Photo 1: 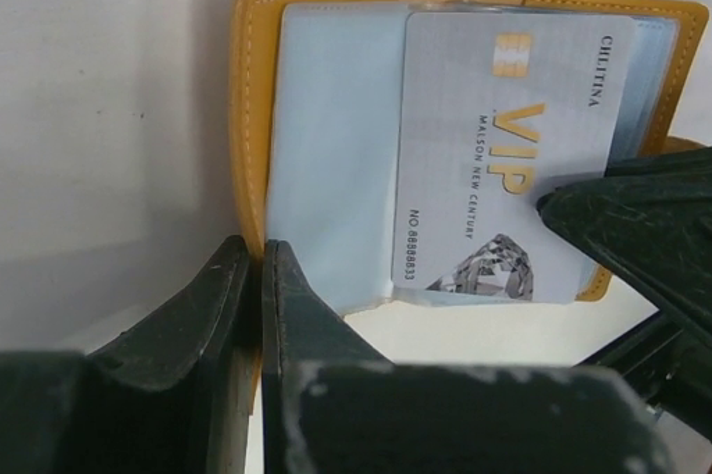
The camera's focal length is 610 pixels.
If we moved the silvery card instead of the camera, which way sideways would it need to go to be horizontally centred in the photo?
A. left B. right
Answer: A.
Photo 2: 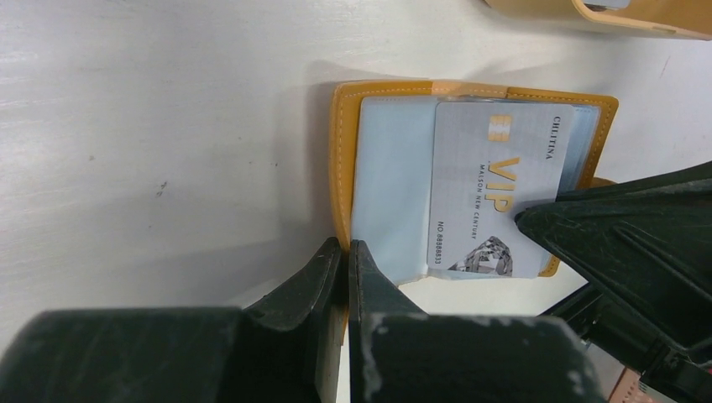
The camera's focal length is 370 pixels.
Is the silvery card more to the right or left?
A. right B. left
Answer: A.
